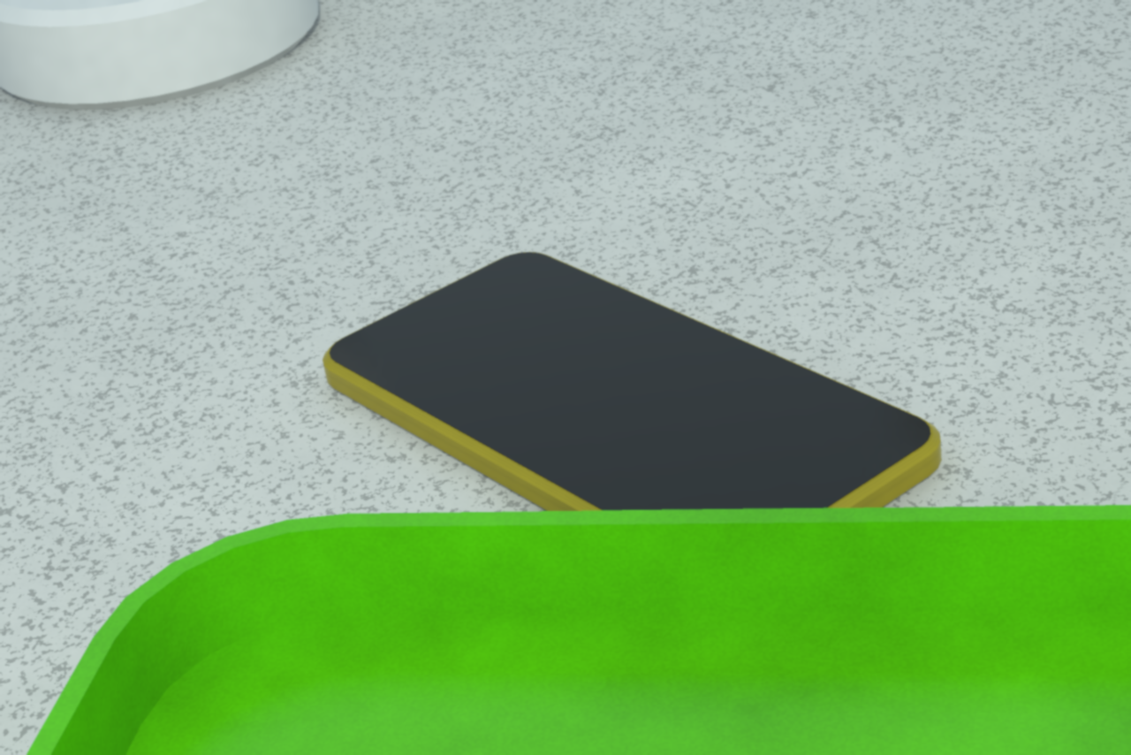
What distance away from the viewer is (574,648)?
0.395 m

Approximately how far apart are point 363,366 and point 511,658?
117 mm

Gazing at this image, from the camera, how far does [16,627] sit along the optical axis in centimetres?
43.1

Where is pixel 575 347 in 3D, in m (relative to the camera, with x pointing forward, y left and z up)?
(0.484, -0.002, 0.007)

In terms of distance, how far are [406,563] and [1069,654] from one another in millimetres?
128

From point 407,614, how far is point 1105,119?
0.271 metres

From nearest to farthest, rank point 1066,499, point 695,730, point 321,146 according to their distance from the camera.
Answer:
point 695,730 < point 1066,499 < point 321,146

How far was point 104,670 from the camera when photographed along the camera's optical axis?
378 mm

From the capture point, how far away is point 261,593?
1.345ft

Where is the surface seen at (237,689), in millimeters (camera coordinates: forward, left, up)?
(398, 64, -61)

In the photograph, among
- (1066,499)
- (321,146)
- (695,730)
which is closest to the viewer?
(695,730)

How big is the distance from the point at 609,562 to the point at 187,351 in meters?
0.171

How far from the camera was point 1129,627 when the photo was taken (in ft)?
1.244

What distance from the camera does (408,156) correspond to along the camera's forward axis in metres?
0.612

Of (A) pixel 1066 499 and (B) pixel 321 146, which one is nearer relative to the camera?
(A) pixel 1066 499

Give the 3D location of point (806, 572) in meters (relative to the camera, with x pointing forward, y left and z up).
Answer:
(0.391, -0.046, -0.037)

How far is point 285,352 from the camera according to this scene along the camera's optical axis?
20.41 inches

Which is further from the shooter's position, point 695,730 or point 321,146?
point 321,146

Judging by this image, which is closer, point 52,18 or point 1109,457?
point 1109,457

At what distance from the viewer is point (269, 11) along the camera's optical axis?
682mm

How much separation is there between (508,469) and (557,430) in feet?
0.051

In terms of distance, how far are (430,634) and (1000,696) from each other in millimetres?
111

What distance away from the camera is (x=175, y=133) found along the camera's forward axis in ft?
2.136
